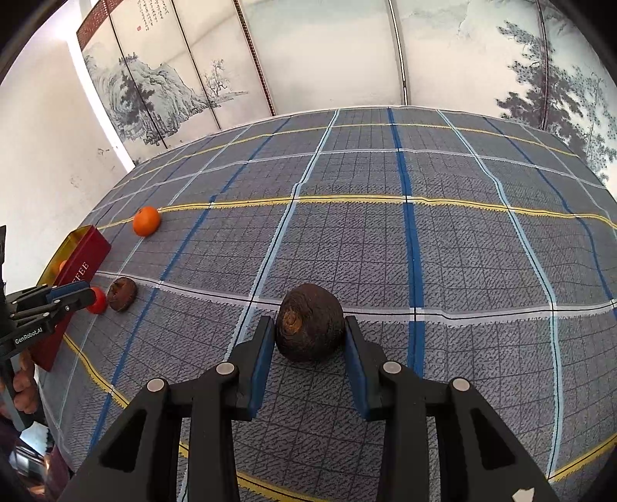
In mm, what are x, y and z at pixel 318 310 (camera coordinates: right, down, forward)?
(5, 21, 103)

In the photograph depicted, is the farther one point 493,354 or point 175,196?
point 175,196

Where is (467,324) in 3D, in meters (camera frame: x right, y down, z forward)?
(0.092, 0.035, 0.110)

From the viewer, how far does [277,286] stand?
0.160m

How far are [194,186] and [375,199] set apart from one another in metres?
0.266

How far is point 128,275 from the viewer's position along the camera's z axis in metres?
0.218

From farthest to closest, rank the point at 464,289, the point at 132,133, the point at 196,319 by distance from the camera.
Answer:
the point at 132,133 > the point at 196,319 > the point at 464,289

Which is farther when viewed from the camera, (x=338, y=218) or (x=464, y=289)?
(x=338, y=218)

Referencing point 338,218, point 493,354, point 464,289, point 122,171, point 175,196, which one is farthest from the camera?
point 122,171

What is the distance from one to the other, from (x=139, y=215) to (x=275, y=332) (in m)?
0.257

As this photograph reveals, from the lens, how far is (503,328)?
100 millimetres

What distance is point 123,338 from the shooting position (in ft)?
0.522

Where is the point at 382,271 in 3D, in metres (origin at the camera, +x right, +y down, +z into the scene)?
(0.049, 0.006, 0.148)

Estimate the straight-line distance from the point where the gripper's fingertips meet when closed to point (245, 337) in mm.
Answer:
42

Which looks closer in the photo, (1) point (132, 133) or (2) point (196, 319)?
(2) point (196, 319)

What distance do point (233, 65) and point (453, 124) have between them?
89.1 centimetres

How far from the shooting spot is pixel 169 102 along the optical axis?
38.80 inches

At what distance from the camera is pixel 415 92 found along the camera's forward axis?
22.35 inches

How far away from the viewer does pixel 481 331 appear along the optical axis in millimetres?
104

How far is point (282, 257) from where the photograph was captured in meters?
0.177

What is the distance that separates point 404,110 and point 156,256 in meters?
0.478

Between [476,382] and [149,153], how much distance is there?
1.952 m

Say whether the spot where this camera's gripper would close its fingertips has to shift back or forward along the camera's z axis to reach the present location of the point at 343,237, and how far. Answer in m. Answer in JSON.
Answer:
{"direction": "forward", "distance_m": 0.047}

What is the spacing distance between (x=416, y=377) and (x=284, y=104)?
3.084ft

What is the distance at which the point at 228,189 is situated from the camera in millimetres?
274

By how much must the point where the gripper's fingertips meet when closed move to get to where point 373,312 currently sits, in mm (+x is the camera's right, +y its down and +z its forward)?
(38, -8, 3)

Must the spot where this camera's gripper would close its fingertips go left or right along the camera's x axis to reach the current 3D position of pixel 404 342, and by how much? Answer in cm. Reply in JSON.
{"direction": "right", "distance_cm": 5.2}
